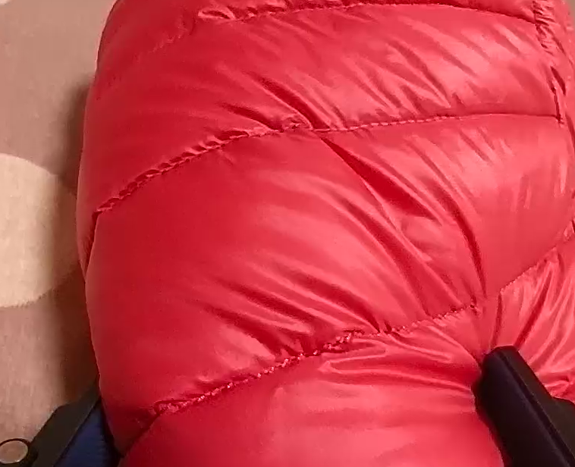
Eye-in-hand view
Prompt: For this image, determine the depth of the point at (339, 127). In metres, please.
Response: 0.092 m

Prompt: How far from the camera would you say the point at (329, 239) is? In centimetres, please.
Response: 8.5 cm

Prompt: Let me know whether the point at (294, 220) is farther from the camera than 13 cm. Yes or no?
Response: No

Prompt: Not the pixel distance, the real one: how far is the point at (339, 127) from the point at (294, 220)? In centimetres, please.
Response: 2.2 cm

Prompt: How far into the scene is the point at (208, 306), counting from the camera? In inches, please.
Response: 3.2 in

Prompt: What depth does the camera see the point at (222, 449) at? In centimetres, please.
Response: 7.2 cm

